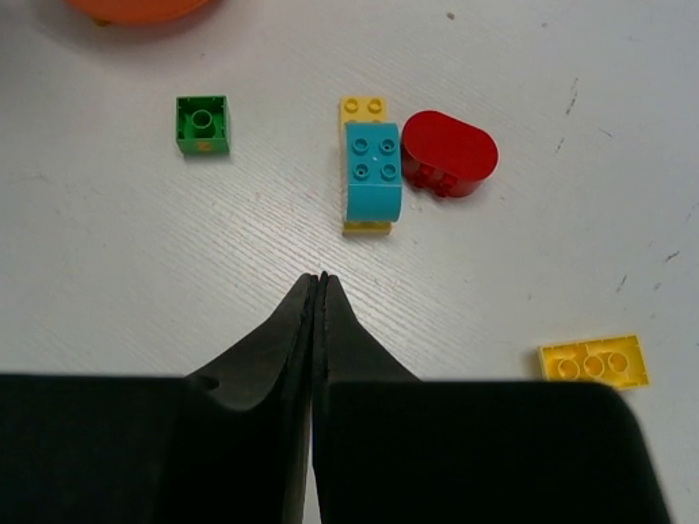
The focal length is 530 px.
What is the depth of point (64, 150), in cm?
34.9
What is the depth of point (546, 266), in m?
0.35
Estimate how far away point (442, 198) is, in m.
0.36
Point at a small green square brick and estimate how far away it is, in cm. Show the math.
Location: (201, 115)
Edges: (202, 96), (202, 153)
Span in the image = 153 - 96 = 57 px
Real span ≈ 3.7 cm
Distance = focal length · real span / span in the image = 530 · 3.7 / 57 = 34.4 cm
